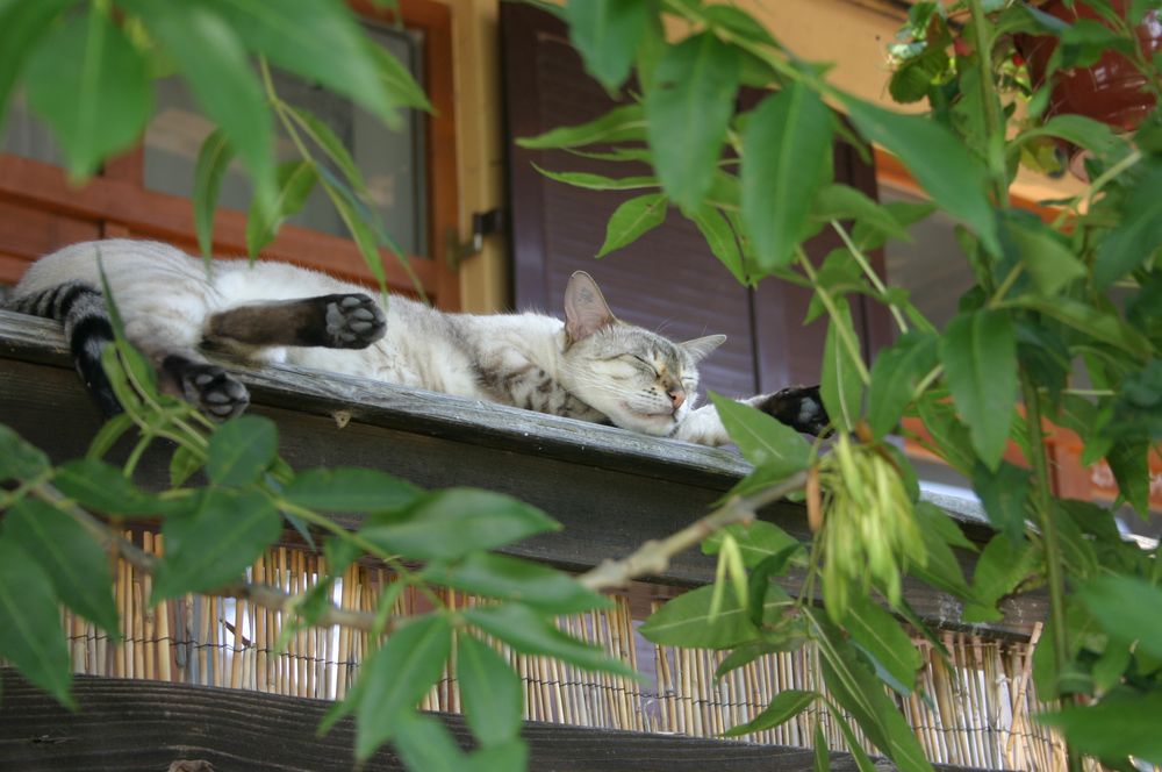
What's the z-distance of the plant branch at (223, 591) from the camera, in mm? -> 1383
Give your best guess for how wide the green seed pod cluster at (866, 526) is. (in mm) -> 57
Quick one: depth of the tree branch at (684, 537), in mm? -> 1300
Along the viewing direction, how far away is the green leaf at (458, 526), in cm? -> 124.1
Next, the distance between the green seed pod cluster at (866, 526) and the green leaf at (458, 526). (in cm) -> 26.1
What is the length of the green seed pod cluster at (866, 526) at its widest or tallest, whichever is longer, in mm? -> 111
